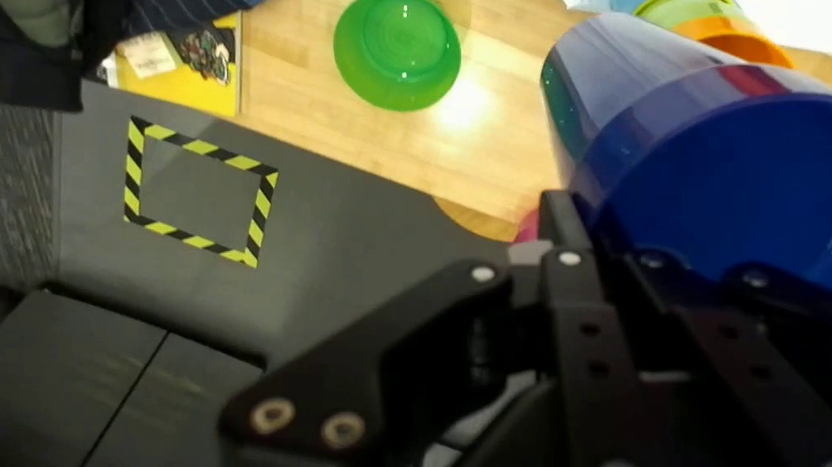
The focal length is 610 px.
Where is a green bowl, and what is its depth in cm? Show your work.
Position in the image: (398, 50)
Edge pixels: (333, 50), (461, 50)
Size in pixels = 461 - 333 = 128 px
Physical size: about 11.9 cm
Depth = focal length * physical size / size in pixels = 610 * 11.9 / 128 = 56.7 cm
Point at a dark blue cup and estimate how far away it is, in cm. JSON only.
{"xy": [768, 194], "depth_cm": 19.5}
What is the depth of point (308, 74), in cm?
63.1
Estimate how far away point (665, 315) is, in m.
0.106
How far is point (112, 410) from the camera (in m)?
2.104
